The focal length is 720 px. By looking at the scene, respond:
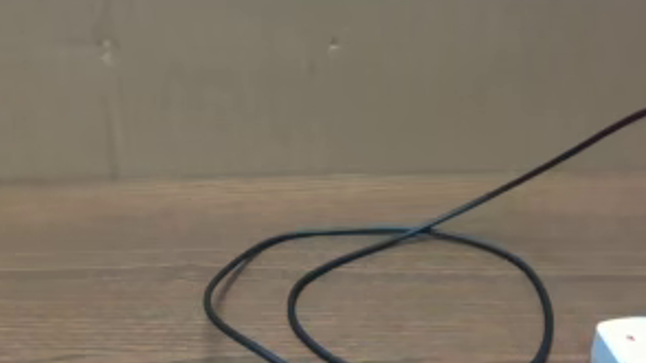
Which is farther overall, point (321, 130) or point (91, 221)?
point (321, 130)

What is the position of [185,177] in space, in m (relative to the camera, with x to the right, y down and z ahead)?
(-0.125, -0.004, 0.637)

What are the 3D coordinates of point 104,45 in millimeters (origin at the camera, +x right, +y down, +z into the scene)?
(-186, -116, 589)

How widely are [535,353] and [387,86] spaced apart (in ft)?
0.892

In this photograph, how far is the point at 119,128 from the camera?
0.617 m

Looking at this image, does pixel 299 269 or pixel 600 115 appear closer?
pixel 299 269

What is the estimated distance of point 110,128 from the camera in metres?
0.617

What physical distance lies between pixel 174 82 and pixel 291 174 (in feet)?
0.428

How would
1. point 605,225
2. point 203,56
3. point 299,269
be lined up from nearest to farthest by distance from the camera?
1. point 299,269
2. point 605,225
3. point 203,56

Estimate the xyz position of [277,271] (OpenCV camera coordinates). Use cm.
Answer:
(-3.2, 6.2, 48.9)

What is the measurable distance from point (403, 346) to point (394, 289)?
0.061 meters

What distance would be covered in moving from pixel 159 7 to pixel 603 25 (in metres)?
0.353

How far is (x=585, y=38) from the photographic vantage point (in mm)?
601

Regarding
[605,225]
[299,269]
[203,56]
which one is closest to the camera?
[299,269]

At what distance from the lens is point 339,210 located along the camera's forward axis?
57.4cm

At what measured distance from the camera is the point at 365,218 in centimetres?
55.8

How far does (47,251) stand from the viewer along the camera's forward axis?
0.513 metres

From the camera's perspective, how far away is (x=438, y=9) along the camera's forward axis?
0.589m

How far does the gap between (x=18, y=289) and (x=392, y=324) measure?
25.1 centimetres

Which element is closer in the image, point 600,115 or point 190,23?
point 190,23

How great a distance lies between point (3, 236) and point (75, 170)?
0.113 meters

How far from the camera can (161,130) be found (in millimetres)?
619

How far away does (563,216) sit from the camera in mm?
561
